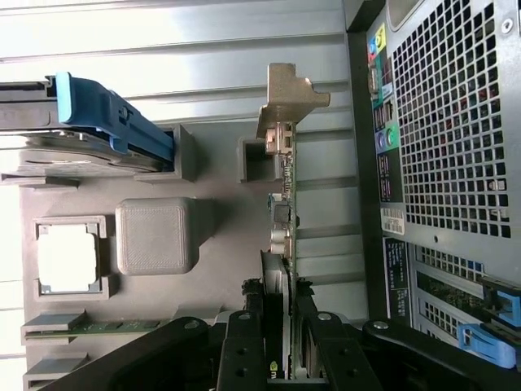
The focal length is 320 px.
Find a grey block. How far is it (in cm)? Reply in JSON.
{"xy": [161, 231], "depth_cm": 11.8}
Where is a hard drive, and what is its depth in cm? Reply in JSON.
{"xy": [35, 152], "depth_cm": 12.0}
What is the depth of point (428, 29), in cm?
16.8
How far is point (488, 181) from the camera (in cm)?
13.5
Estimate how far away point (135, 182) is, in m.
0.258
